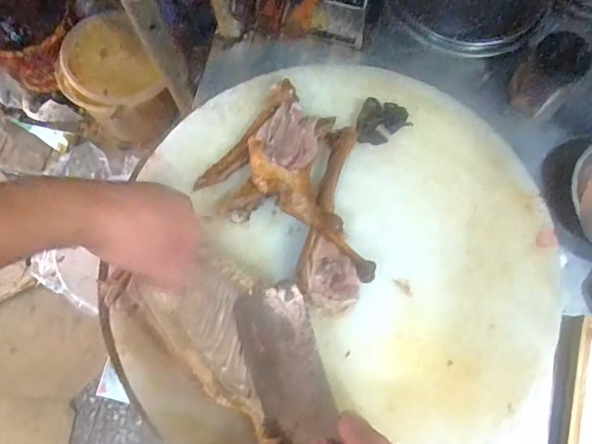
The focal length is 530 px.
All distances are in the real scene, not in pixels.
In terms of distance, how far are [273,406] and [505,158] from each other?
36.4 centimetres

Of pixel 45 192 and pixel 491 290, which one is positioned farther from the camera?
pixel 491 290

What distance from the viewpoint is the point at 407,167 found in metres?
0.577

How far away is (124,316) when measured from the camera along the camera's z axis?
51.6 centimetres

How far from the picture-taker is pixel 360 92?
1.968ft

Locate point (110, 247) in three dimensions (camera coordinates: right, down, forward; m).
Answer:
(-0.139, 0.019, 0.407)

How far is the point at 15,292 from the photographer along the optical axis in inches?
55.56

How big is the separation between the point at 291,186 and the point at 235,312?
0.445 ft

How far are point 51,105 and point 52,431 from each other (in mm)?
808

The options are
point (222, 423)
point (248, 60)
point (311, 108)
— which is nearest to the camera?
point (222, 423)

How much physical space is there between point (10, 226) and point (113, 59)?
58.7 centimetres

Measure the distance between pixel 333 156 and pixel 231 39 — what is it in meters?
0.302

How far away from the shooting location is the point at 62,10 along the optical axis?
0.829 meters

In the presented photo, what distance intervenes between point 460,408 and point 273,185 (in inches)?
11.12

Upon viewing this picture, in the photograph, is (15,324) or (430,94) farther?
(15,324)

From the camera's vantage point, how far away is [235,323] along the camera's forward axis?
1.727ft

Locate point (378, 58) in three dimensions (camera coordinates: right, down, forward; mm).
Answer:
(120, -236, 758)

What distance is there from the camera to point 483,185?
1.868ft

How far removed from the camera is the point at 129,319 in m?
0.514

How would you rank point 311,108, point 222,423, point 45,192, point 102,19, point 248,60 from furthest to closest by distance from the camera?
point 102,19 → point 248,60 → point 311,108 → point 222,423 → point 45,192

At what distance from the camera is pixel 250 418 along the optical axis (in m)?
0.475

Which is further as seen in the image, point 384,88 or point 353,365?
point 384,88

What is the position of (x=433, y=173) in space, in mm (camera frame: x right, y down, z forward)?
(152, -53, 576)
